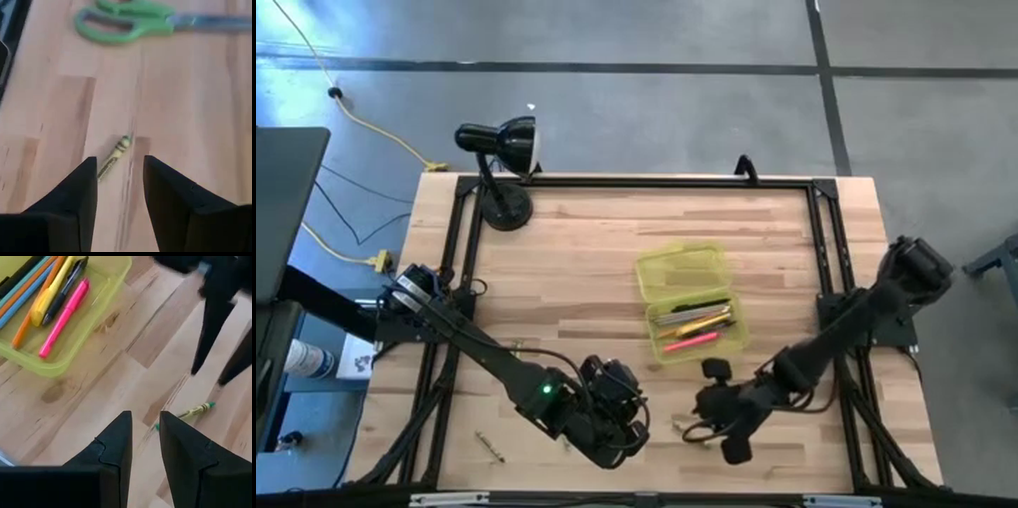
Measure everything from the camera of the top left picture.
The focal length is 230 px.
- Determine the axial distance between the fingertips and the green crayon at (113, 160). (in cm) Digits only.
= 7.4
